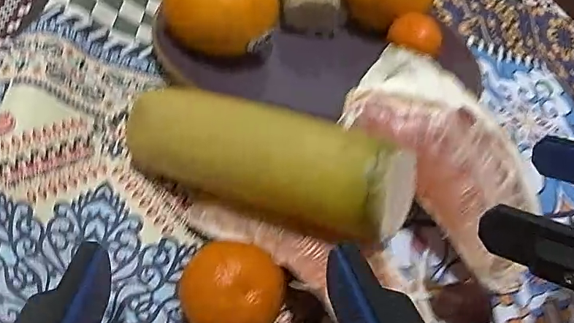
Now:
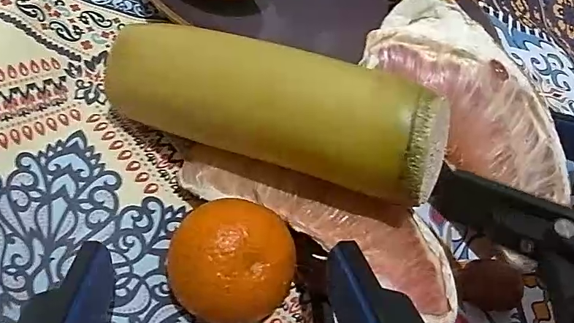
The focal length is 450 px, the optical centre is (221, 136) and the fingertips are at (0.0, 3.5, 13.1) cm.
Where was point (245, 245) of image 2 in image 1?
[241, 276]
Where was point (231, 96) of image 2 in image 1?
[229, 155]
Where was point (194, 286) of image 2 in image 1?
[202, 309]
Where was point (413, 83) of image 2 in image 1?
[383, 136]
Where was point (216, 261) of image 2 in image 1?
[219, 289]
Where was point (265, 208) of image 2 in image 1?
[256, 245]
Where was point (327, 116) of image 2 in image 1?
[306, 168]
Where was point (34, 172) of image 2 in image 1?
[70, 218]
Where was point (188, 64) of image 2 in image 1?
[194, 128]
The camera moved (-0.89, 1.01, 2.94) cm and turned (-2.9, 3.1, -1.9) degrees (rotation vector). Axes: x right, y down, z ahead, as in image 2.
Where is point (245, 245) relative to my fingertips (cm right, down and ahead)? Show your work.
In image 1: (241, 276)
Lens distortion: small
With the camera's turn undone = (241, 276) rotated by (2.9, -3.1, 1.9) degrees = (212, 251)
Disparity in x = 212 - 245 = -33 px
Pixels from centre = 212 - 221 = -9 px
Depth = (focal length * move right - pixels from centre * move ahead) / disparity = (450 * (-0.89) - (-9) * 2.94) / (-33) = (-400.5 - (-26.46)) / (-33) = -374.04 / (-33) = 11.3 cm
Right of the camera = (x - centre x) * depth / focal length = (245 - 221) * 11.3 / 450 = 0.6 cm
Down from the camera = (y - centre y) * depth / focal length = (245 - 136) * 11.3 / 450 = 2.7 cm
From the fingertips = (right, down, depth) - fingertips = (0.6, 2.7, 11.3) - (0.0, 3.5, 13.1) = (0.6, -0.8, -1.8) cm
Between the fingers? maybe
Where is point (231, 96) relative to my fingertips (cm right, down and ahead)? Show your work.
In image 1: (229, 155)
Lens distortion: small
With the camera's turn undone = (229, 155) rotated by (2.9, -3.1, 1.9) degrees = (204, 132)
Disparity in y = 132 - 96 = 36 px
Pixels from centre = 132 - 136 = -4 px
Depth = (focal length * move down - pixels from centre * move ahead) / disparity = (450 * 1.01 - (-4) * 2.94) / 36 = (454.5 - (-11.76)) / 36 = 466.26 / 36 = 13.0 cm
Right of the camera = (x - centre x) * depth / focal length = (231 - 221) * 13.0 / 450 = 0.3 cm
Down from the camera = (y - centre y) * depth / focal length = (96 - 136) * 13.0 / 450 = -1.2 cm
From the fingertips = (right, down, depth) - fingertips = (0.3, -1.2, 13.0) - (0.0, 3.5, 13.1) = (0.3, -4.7, -0.1) cm
Between the fingers? no
